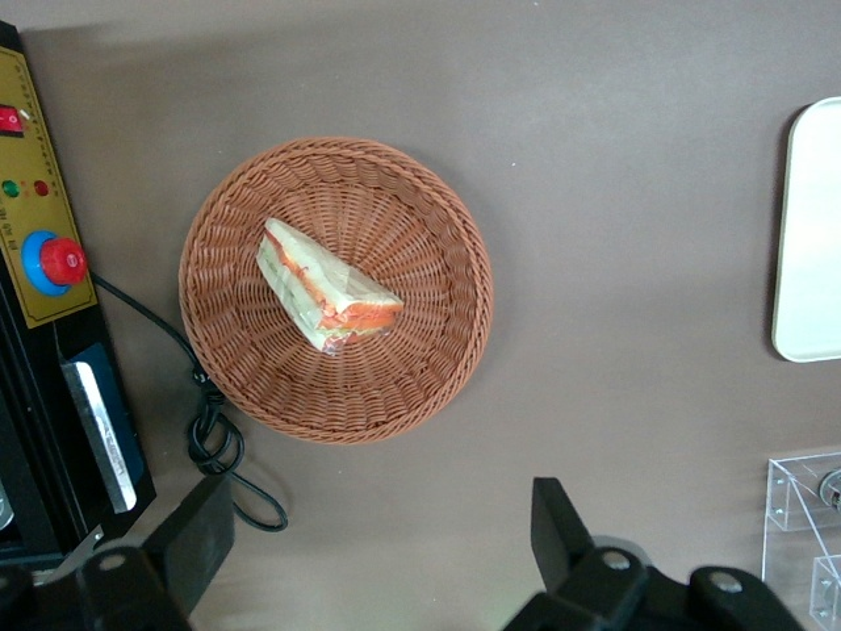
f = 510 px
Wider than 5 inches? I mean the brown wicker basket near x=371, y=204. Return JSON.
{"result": true}
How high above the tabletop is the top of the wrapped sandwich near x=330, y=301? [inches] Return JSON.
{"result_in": 5.0}
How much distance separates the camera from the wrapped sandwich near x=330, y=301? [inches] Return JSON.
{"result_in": 16.0}
